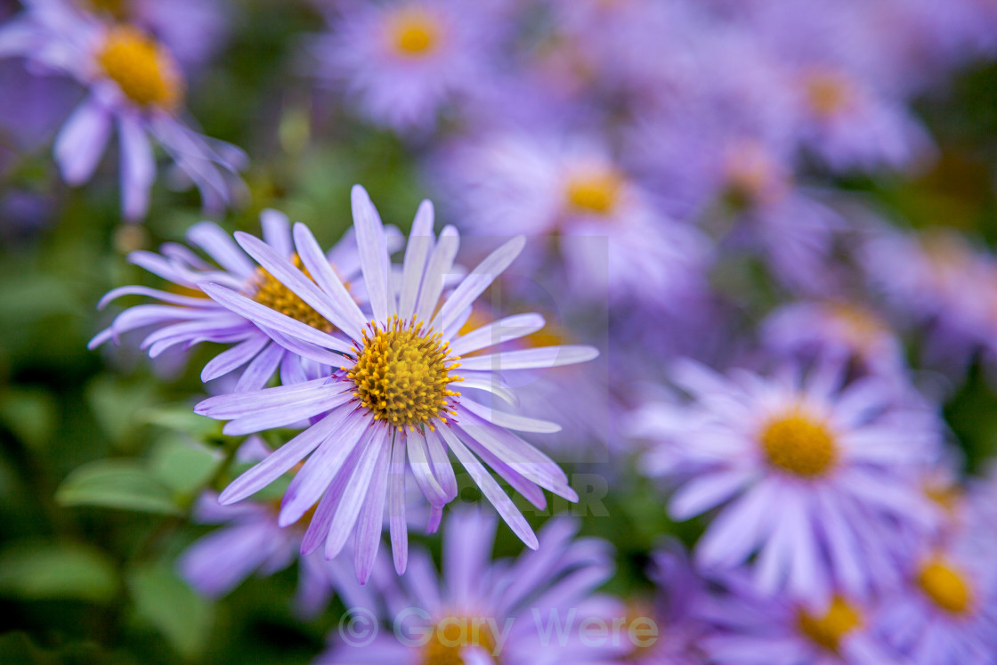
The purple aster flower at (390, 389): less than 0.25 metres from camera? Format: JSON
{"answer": true}
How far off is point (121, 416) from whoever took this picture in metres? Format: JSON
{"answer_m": 0.14}
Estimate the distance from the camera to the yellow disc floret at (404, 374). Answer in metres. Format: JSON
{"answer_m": 0.10}
